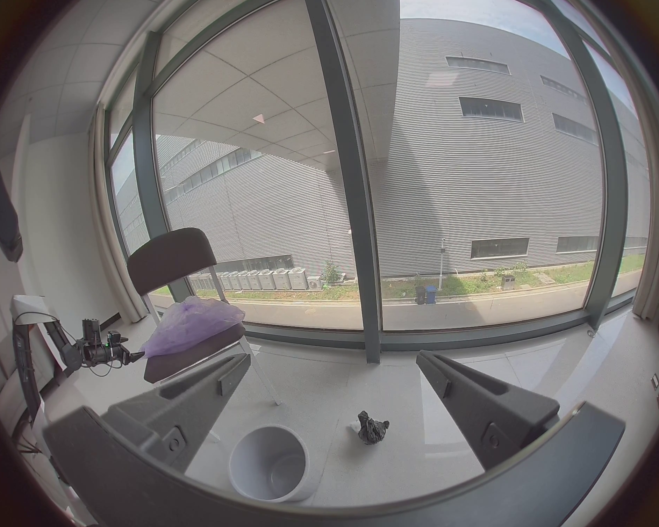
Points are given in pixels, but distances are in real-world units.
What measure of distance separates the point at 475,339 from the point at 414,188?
73.9 cm

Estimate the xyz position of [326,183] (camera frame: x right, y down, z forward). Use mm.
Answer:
(-12, -332, 721)

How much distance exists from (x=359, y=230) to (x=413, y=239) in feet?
0.864

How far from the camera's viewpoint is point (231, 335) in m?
0.506

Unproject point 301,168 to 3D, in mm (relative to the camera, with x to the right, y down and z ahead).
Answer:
(-120, -409, 726)

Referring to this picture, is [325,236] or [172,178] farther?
[172,178]

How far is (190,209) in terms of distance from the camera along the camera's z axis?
1.012m

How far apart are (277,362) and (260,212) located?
2.631 ft

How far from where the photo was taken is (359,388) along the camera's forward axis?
2.233 feet

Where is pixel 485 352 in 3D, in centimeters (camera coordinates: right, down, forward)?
(73.5, 41.9, 63.0)

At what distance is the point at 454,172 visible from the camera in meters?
0.546

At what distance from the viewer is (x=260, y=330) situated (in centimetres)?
110.3

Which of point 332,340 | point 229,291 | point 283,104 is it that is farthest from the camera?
point 229,291

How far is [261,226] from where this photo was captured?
0.896 m

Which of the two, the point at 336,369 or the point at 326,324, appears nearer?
the point at 336,369

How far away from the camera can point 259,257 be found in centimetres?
97.2

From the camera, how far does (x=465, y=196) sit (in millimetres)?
562

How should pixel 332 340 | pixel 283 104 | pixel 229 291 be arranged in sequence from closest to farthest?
pixel 283 104 < pixel 332 340 < pixel 229 291

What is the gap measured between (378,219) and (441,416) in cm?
79.4

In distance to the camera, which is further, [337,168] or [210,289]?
[210,289]

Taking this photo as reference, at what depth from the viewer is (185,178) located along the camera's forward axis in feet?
3.063

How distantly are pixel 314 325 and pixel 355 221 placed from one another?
696 mm

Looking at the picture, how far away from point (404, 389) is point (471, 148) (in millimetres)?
976
